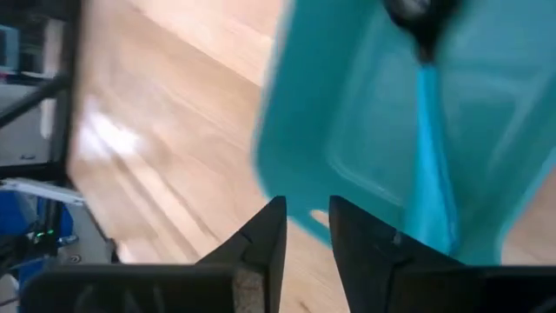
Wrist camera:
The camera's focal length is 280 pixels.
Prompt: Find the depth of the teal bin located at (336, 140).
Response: Around 22.8 centimetres

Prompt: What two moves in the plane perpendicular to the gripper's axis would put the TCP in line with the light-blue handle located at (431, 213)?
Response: 8.3 centimetres to the right and 3.7 centimetres down

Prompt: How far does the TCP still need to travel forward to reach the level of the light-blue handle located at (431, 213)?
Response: Around 5.4 centimetres

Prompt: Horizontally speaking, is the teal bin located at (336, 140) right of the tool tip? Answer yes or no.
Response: Yes

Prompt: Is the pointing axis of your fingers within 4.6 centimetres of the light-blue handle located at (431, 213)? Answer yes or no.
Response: No

